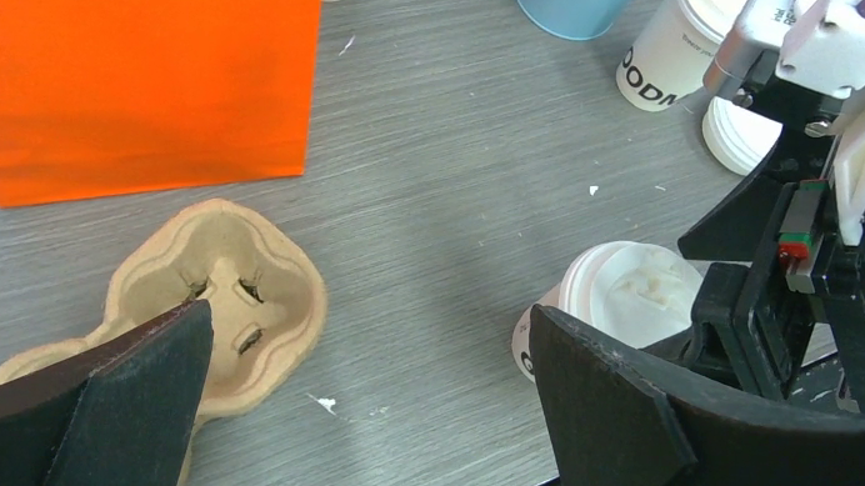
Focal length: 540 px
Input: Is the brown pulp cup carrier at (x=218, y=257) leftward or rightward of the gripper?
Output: left
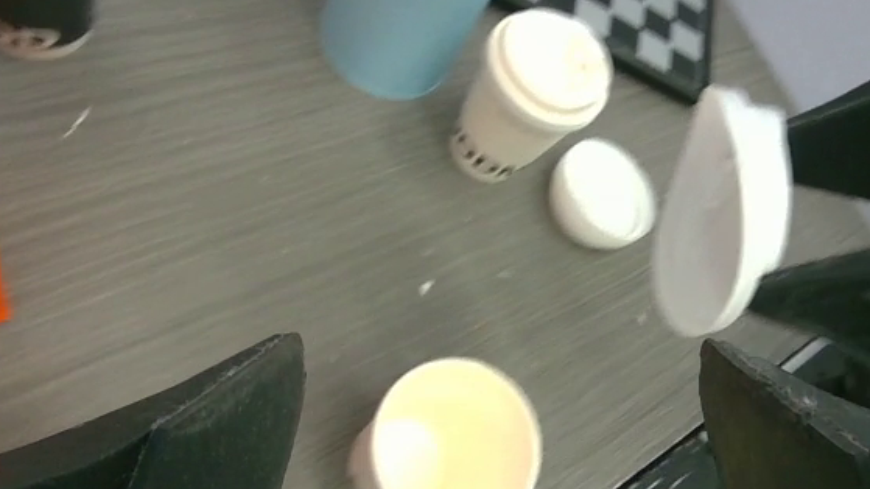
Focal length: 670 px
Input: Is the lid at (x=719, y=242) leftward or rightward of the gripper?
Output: right
